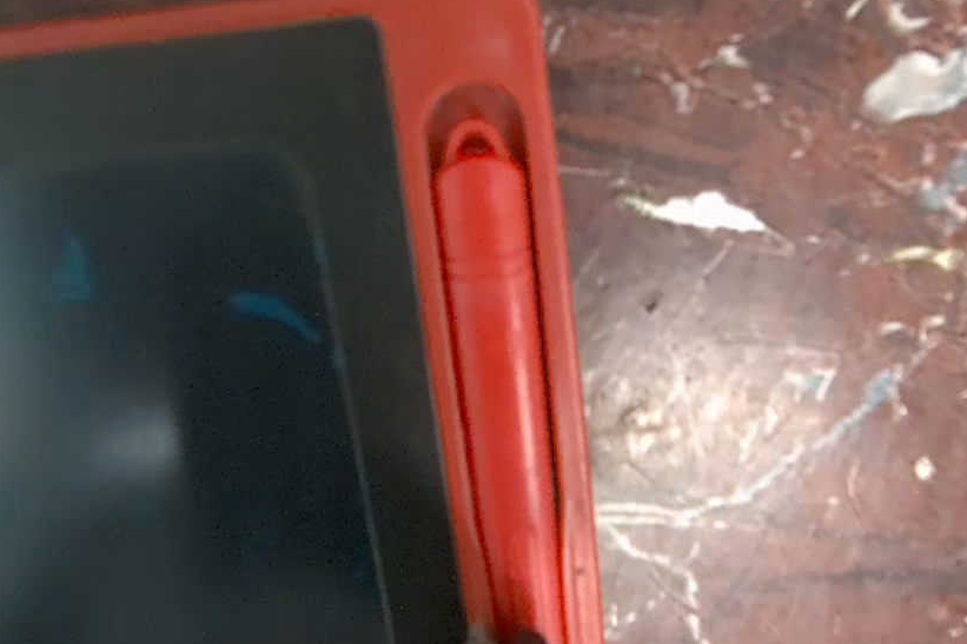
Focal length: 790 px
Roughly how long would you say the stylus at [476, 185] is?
55 mm

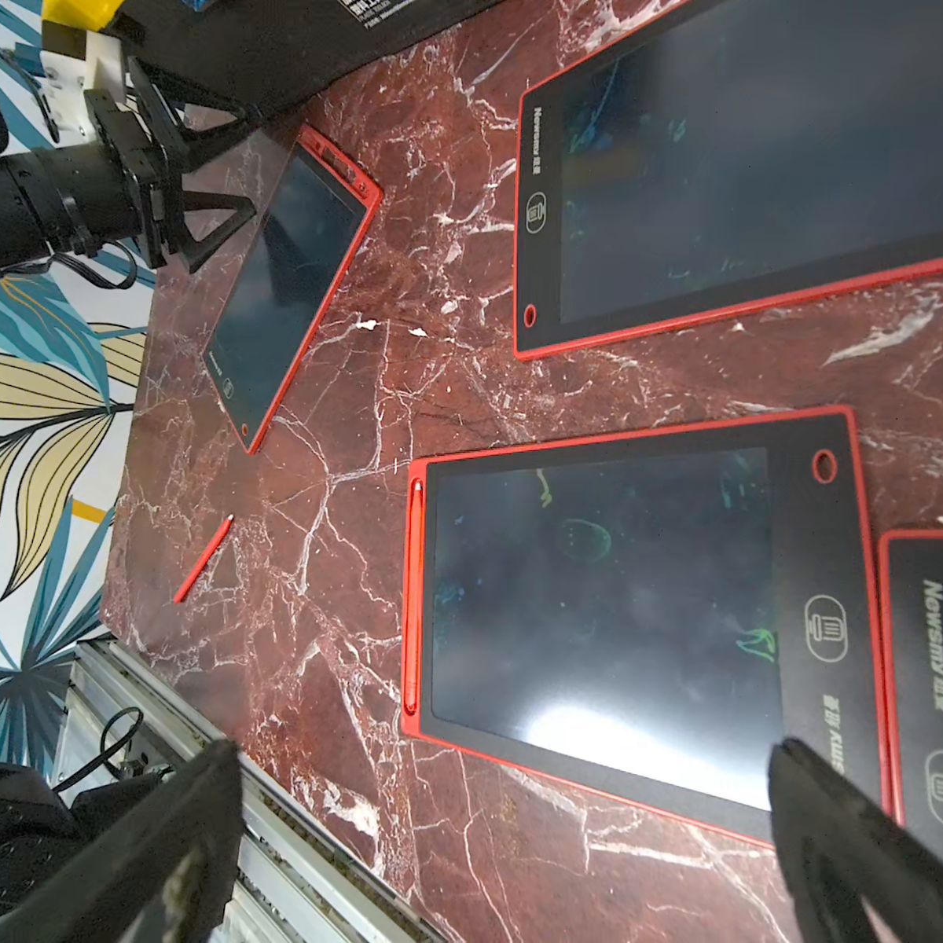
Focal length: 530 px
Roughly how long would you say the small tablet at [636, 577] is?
222 mm

